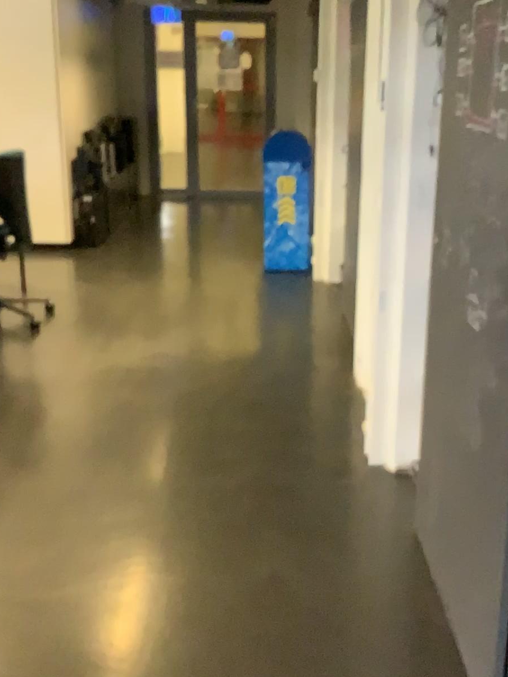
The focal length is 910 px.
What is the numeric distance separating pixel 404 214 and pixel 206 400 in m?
1.54

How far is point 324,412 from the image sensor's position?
167 inches

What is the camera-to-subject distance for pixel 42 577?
2917 mm

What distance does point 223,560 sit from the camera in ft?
9.86

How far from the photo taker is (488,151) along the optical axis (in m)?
2.20

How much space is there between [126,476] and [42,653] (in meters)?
1.10

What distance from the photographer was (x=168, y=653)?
2.54 m

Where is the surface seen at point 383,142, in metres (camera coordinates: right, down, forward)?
(0.48, -0.72, 3.33)

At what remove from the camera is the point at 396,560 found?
2.99 metres

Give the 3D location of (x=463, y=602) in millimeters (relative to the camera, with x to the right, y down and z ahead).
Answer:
(581, 733, 2503)

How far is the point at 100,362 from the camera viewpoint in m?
4.76

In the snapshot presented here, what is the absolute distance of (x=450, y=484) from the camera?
2.60 metres

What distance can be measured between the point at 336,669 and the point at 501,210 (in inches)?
51.1

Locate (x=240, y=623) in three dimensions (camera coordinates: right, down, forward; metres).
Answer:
(-0.04, 0.83, 2.67)

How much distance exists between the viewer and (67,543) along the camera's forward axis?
10.2 feet
